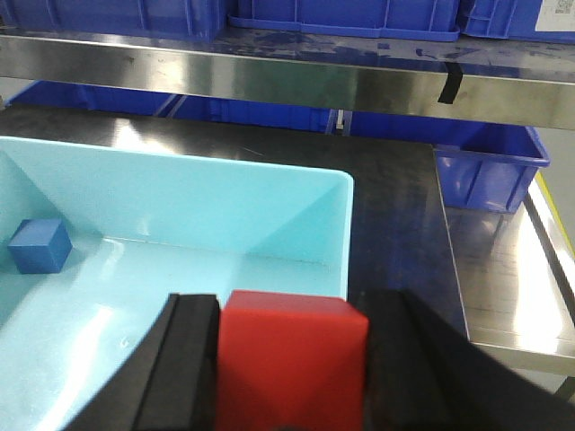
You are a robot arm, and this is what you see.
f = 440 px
[request] Need depth of the spot at (421, 363) from the camera.
(a) 3.8 cm
(b) 1.9 cm
(c) 7.9 cm
[reply] (c) 7.9 cm
[request] In this picture, how far from the camera is the spot at (367, 232)?
(a) 25.3 cm
(b) 13.9 cm
(c) 46.1 cm
(d) 7.7 cm
[reply] (c) 46.1 cm
[request] distance camera the small blue cube @ (39, 245)
(a) 55.8 cm
(b) 37.8 cm
[reply] (b) 37.8 cm
[request] What depth would a depth sensor at the camera report for the light teal bin @ (344, 235)?
(a) 31.0 cm
(b) 14.3 cm
[reply] (a) 31.0 cm
[request] From this vantage point, how far off is the red cube @ (292, 364)?
(a) 17.2 cm
(b) 9.5 cm
[reply] (b) 9.5 cm
